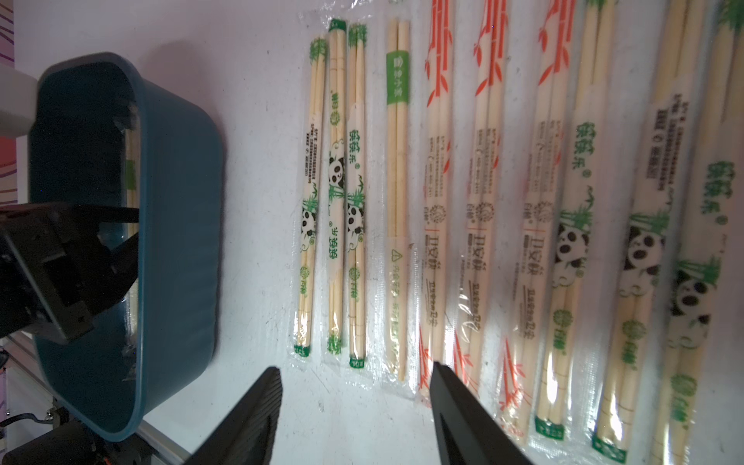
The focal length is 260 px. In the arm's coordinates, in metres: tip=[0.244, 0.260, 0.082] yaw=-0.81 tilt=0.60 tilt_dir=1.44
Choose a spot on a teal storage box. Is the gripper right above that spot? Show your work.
Teal storage box: at (89, 88)
Spot straight below the gripper: (407, 322)
Gap right in the image ≈ -0.237 m
Gap up in the image ≈ 0.153 m
Image right, in the arm's axes = (cos(yaw), sin(yaw)) = (cos(-0.81), sin(-0.81)) = (0.689, -0.724)
Image up, in the arm's axes = (-sin(yaw), cos(yaw)) = (0.724, 0.689)
Move = gap right · image right + gap up · image up = -0.237 · (0.689, -0.724) + 0.153 · (0.724, 0.689) = (-0.053, 0.277) m
New position = tip + move = (0.244, 0.260) + (-0.053, 0.277) = (0.191, 0.537) m
Distance to move = √((-0.053)² + 0.277²) = 0.282 m
Lined up (within 0.02 m)? 0.282 ≥ 0.02, so no
